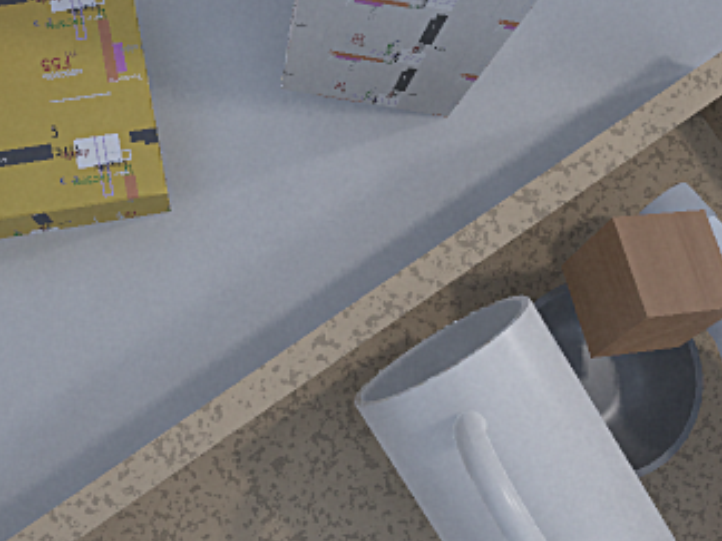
- Let me know the depth of the mug at (540, 464).
Options: 55.8 centimeters | 32.9 centimeters | 19.4 centimeters
- 32.9 centimeters
- Let me know the depth of pixel (685, 252).
Options: 35.8 centimeters | 55.2 centimeters
- 35.8 centimeters
- Let me know the depth of pixel (139, 473).
Options: 19.8 centimeters | 11.8 centimeters | 33.5 centimeters
- 33.5 centimeters
- Let me know the depth of pixel (531, 444).
Options: 32.9 centimeters | 16.7 centimeters | 8.4 centimeters
- 32.9 centimeters
